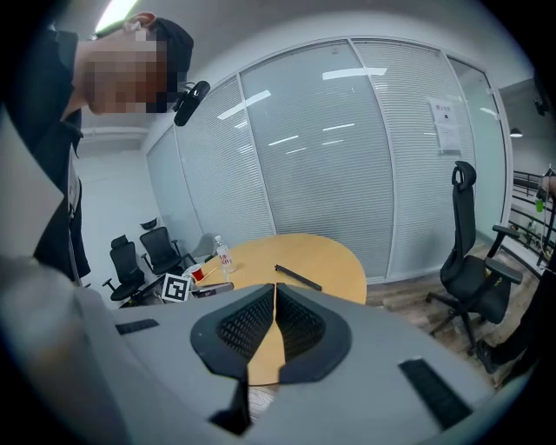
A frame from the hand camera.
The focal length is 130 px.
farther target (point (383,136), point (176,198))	point (176,198)
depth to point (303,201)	110.8 cm
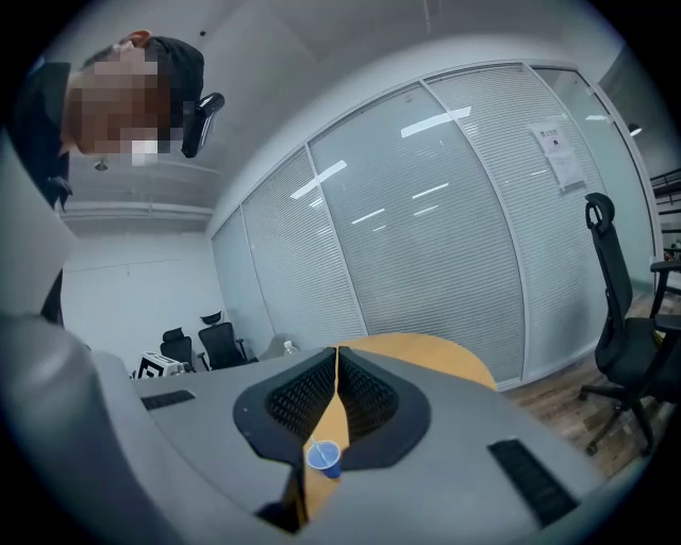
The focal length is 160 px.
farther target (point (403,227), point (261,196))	point (261,196)
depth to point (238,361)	190.3 cm
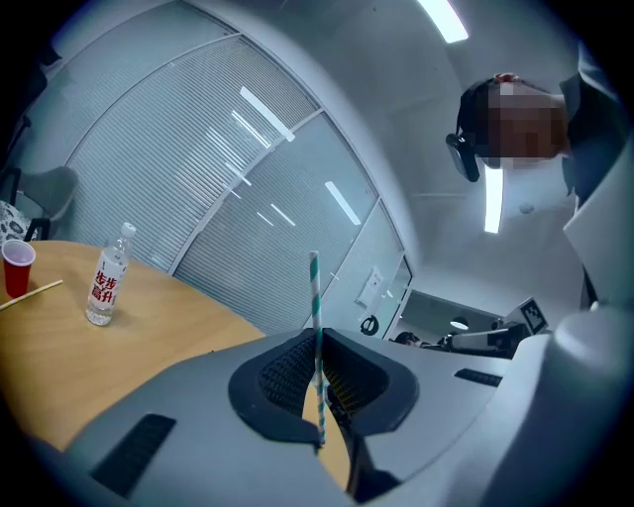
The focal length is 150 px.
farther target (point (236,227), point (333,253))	point (333,253)
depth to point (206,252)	76.6 cm
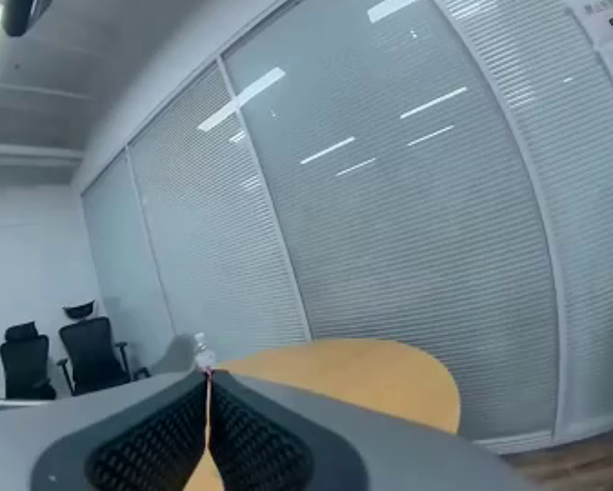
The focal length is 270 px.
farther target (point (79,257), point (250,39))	point (79,257)
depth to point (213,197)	152.9 cm
